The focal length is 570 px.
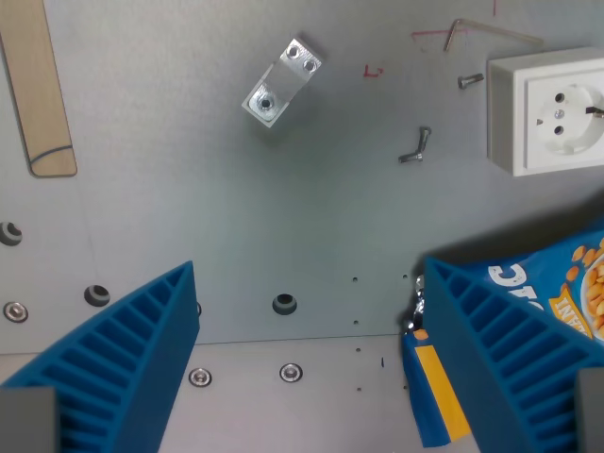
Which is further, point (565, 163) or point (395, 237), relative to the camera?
point (395, 237)

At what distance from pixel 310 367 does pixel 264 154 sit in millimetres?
157

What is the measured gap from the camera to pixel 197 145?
0.337 meters

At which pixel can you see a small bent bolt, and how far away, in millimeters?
(423, 141), 340 millimeters

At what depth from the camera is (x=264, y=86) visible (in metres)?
0.313

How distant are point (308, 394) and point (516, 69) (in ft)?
0.832

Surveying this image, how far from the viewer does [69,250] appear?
1.191 feet

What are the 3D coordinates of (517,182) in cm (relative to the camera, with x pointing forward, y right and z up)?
(35.1, 13.0, 3.5)

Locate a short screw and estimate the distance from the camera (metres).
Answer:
(470, 81), 0.326 metres

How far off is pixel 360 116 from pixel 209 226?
114 millimetres

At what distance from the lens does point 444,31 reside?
31.5 cm

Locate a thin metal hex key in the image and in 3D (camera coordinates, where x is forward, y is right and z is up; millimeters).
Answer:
(509, 33), at (316, 112, 113)

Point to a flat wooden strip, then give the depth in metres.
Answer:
(39, 89), 0.323 metres

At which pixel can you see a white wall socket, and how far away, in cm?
(547, 111), 30.3 cm

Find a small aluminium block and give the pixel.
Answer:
(280, 81)

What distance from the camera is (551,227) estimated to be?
0.364 m

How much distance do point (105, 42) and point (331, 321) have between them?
21.9cm

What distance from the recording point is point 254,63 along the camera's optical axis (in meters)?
0.319

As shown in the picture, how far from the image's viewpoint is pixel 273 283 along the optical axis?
0.376m

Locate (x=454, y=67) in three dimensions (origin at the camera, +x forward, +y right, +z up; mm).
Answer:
(323, 84, 96)

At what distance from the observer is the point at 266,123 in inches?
12.72

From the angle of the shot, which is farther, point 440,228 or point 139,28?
point 440,228
